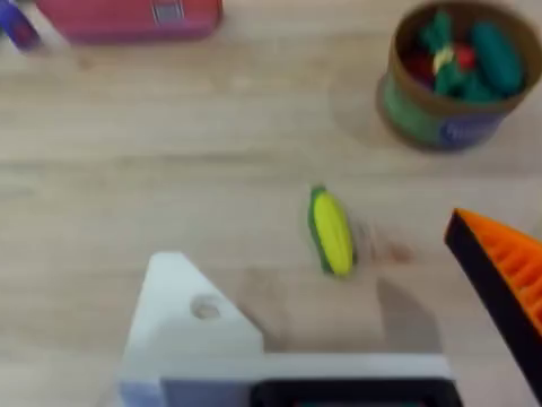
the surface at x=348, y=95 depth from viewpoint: 49.5 centimeters.
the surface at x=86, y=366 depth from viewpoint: 38.0 centimeters.
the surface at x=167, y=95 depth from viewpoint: 50.8 centimeters.
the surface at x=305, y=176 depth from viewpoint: 45.1 centimeters.
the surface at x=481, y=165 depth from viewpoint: 44.7 centimeters.
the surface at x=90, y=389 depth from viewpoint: 37.3 centimeters.
